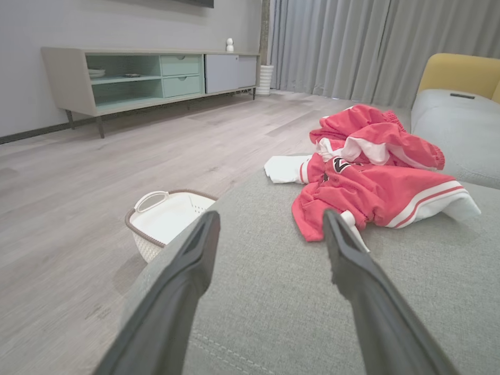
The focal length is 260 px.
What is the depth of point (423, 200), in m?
0.318
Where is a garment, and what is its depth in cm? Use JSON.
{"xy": [376, 184], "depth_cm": 31.5}
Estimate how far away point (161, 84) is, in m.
1.938
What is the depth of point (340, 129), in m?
0.439
